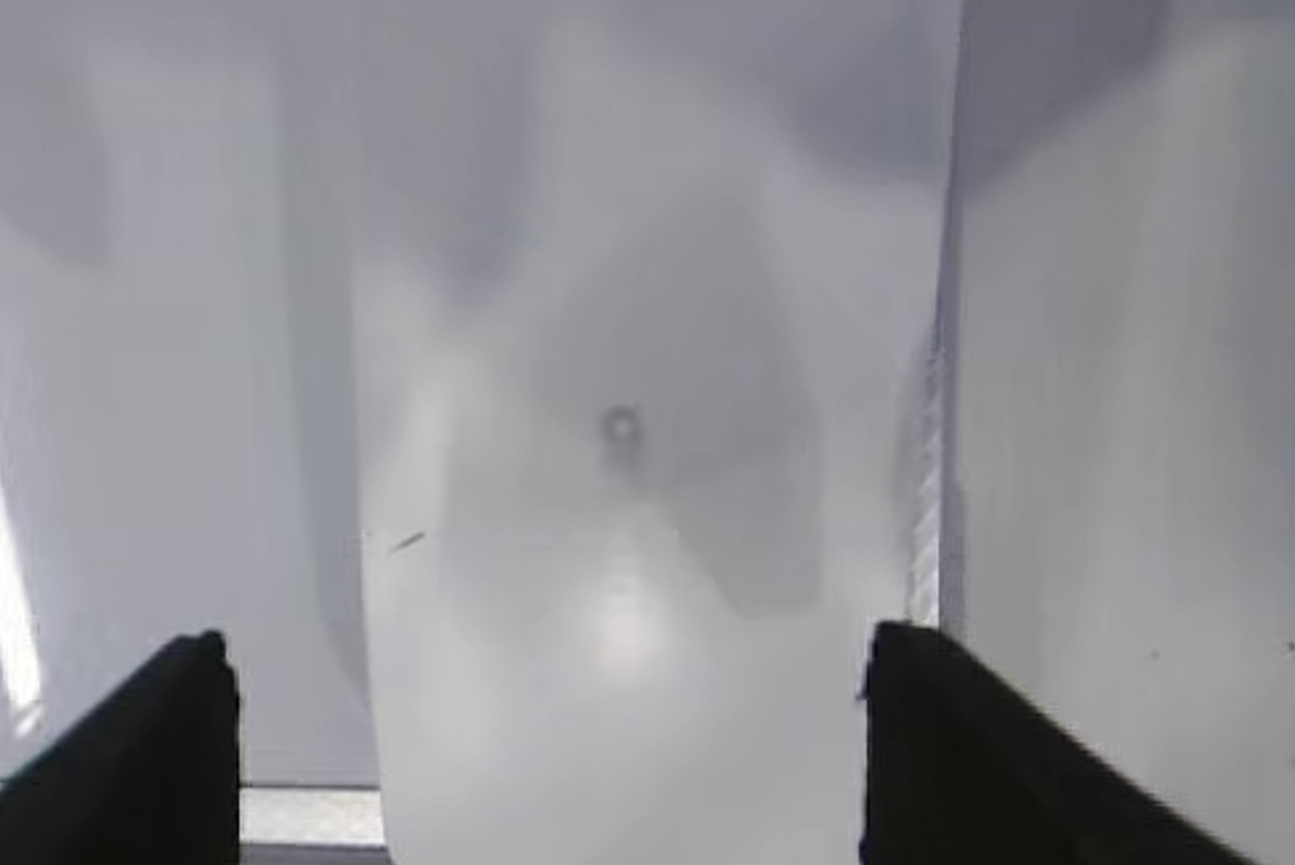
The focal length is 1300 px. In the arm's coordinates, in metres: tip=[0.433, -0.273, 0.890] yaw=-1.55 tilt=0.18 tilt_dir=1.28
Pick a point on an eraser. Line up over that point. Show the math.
Eraser: pixel (644, 381)
Going straight down, the gripper lands at: (578, 584)
Error right in the picture ≈ 0.006 m
Error up in the picture ≈ 0.024 m
Picture right, in the arm's axes = (cos(yaw), sin(yaw)) = (cos(-1.55), sin(-1.55)) = (0.021, -1.000)
Picture up, in the arm's axes = (-sin(yaw), cos(yaw)) = (1.000, 0.021)
Move = error right * picture right + error up * picture up = 0.006 * (0.021, -1.000) + 0.024 * (1.000, 0.021) = (0.024, -0.005) m
New position = tip + move = (0.433, -0.273) + (0.024, -0.005) = (0.457, -0.278) m
Distance to move = sqrt(0.024^2 + (-0.005)^2) = 0.025 m
Lined up before moving (within 0.02 m)? 0.025 >= 0.02, so no
